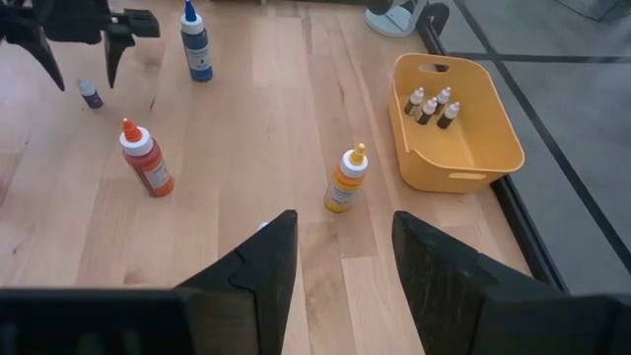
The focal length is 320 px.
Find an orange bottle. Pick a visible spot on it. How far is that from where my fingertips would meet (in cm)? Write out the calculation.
Where the fingertips would meet: at (346, 229), depth ≈ 10.9 cm
Orange bottle: at (141, 148), depth ≈ 31.3 cm
Forward = object depth − fingertip depth = 31.3 − 10.9 = 20.4 cm
Right of the fingertips ≈ -18.2 cm
Down from the fingertips ≈ -4.5 cm
Distance = √(forward² + right² + down²) = √(20.4² + (-18.2)² + (-4.5)²) = 27.7 cm
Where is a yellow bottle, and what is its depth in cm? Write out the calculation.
Location: (347, 180)
Opposite edges: (335, 171), (361, 184)
Span in the image = √((361 − 335)² + (184 − 171)²) = 29 px
Real span ≈ 3.1 cm
Distance = focal length × real span ÷ span in the image = 320 × 3.1 ÷ 29 = 34.2 cm
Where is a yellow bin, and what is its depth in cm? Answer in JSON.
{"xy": [456, 158], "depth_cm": 47.8}
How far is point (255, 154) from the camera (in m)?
0.44
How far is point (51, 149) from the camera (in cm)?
39.7
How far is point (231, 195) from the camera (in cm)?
39.9
